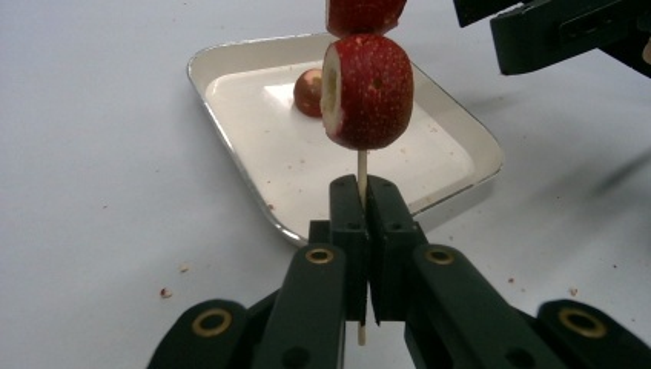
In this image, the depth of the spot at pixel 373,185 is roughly 8.7 centimeters.
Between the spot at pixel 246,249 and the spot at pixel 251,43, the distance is 13.7 centimeters.
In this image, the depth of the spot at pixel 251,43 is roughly 21.1 centimeters.
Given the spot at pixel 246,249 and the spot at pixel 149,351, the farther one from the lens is the spot at pixel 246,249.
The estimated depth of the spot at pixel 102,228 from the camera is 13.5 centimeters.
